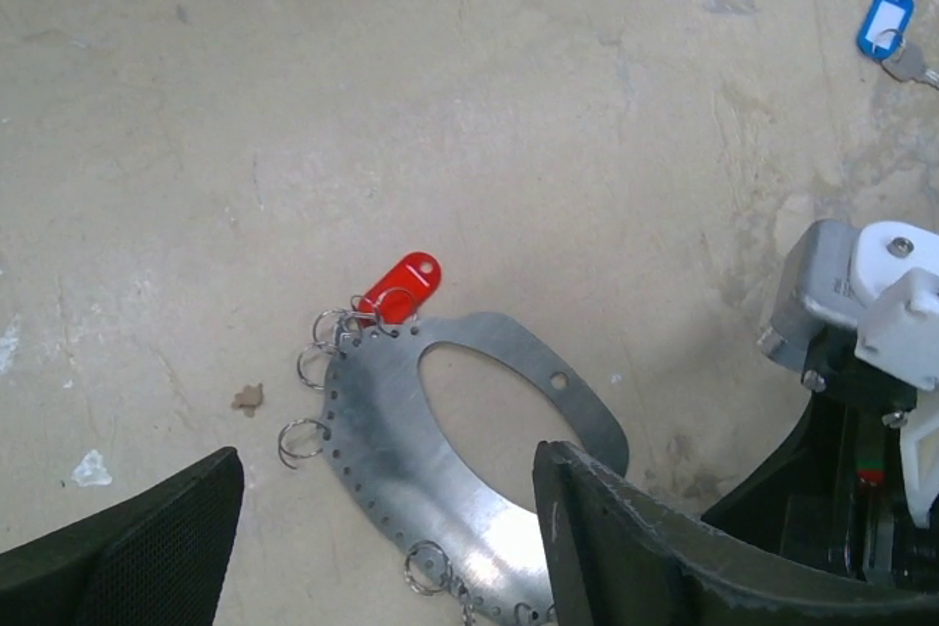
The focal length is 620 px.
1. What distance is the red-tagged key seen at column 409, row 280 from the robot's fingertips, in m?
0.169 m
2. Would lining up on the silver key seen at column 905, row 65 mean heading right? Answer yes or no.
yes
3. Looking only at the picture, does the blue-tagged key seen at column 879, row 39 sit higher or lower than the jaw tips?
higher
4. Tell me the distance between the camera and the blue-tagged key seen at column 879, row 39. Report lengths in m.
0.346 m
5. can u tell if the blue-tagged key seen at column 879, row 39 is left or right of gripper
right
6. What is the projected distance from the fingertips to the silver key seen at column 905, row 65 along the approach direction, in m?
0.271 m
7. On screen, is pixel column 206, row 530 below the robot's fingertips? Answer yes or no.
yes
